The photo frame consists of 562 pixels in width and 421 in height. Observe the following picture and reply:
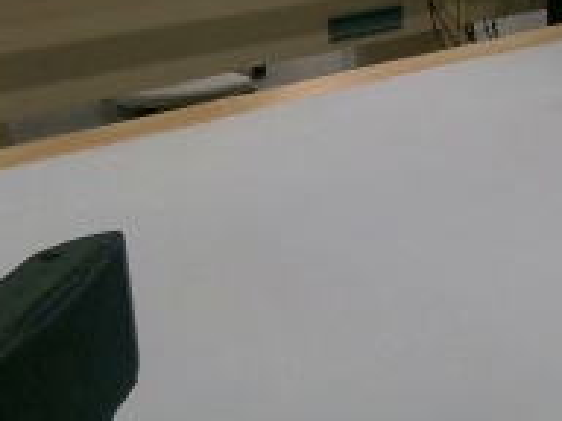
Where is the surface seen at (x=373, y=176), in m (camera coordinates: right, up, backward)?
(0.050, 0.018, -0.339)

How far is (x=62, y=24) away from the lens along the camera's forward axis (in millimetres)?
1373

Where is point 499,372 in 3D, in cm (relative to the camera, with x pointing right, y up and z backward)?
(7.3, -5.4, -20.3)

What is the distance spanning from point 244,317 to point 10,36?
4.194ft

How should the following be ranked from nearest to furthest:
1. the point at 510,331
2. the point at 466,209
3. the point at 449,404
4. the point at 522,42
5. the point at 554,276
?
the point at 449,404
the point at 510,331
the point at 554,276
the point at 466,209
the point at 522,42

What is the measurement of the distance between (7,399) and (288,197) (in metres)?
0.268

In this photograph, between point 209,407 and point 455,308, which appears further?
point 455,308

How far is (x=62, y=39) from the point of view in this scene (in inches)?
54.50

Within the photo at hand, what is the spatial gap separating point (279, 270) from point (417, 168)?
0.369 feet

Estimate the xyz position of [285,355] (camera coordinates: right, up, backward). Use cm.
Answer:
(0.2, -5.2, -22.7)

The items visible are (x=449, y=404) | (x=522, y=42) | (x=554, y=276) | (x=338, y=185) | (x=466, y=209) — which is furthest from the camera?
(x=522, y=42)

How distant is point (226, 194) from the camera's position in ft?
1.131

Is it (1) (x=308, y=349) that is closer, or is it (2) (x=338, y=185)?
(1) (x=308, y=349)

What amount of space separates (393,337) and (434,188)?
116 mm

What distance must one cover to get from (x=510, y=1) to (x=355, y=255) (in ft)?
5.451

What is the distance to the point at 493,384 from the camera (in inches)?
7.86

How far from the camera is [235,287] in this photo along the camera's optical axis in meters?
0.269

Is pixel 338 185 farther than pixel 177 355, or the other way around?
pixel 338 185

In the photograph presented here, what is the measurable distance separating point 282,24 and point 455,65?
1.099 m

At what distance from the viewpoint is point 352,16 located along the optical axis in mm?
1576

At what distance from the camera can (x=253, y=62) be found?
1.548 m

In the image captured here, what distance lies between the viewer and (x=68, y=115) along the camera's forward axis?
1534mm

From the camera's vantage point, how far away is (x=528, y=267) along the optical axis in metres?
0.251
